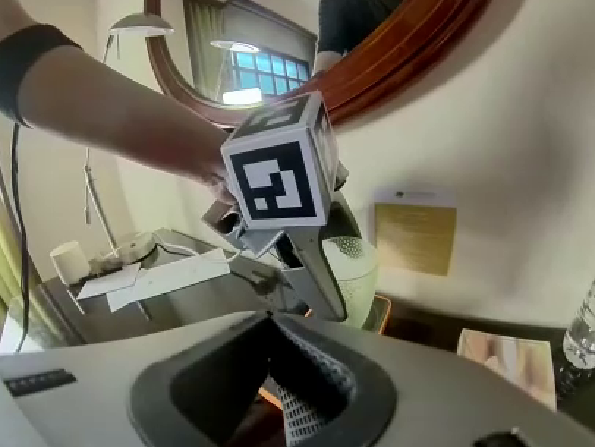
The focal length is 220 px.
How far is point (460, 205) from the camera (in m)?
0.206
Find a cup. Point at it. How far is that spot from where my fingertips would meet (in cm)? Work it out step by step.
Where the fingertips would meet: pixel (259, 302), depth ≈ 10.7 cm
Cup: pixel (355, 270), depth ≈ 21.4 cm
Ahead = object depth − fingertip depth = 21.4 − 10.7 = 10.7 cm
Right of the fingertips ≈ 9.1 cm
Down from the fingertips ≈ 2.0 cm
Straight-line distance = √(ahead² + right² + down²) = √(10.7² + 9.1² + 2.0²) = 14.2 cm
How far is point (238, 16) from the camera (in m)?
1.634
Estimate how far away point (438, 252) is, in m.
0.234
